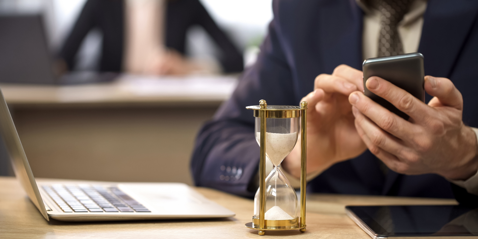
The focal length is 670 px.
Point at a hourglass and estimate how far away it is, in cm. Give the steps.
Location: (276, 182)
Endpoints: (277, 229), (280, 106)
Span in pixels = √((280 − 277)² + (229 − 106)²) = 123 px
Physical span ≈ 13.5 cm
Depth = focal length × physical span / span in pixels = 670 × 13.5 / 123 = 73.5 cm
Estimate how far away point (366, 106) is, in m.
0.80
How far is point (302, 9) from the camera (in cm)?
107.2
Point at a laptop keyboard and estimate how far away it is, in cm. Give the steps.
Location: (92, 199)
Endpoints: (46, 192), (150, 211)
Span in pixels = √((150 − 46)² + (211 − 192)²) = 106 px
Physical span ≈ 13.2 cm
Depth = focal length × physical span / span in pixels = 670 × 13.2 / 106 = 83.4 cm
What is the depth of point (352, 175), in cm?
109.6
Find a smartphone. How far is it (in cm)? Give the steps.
Location: (396, 76)
Endpoints: (363, 74), (424, 79)
Span in pixels = √((424 − 363)² + (79 − 74)²) = 61 px
Physical span ≈ 7.1 cm
Depth = focal length × physical span / span in pixels = 670 × 7.1 / 61 = 78.0 cm
